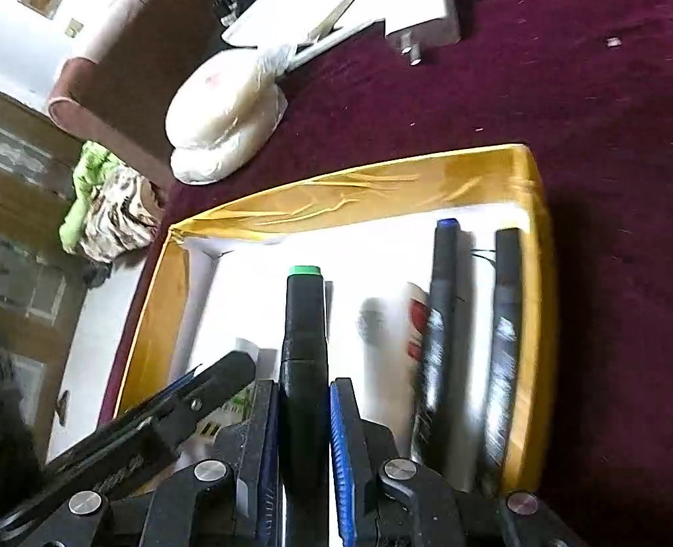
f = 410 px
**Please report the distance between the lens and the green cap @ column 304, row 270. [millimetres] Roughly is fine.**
138 mm.

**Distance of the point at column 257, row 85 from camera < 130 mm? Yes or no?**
No.

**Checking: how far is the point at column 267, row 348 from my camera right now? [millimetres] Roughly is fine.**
205 mm.

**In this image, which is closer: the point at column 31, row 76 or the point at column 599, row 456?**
The point at column 599, row 456.

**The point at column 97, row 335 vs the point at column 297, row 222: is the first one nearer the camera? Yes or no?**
No.

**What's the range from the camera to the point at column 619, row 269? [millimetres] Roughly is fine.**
123 mm.

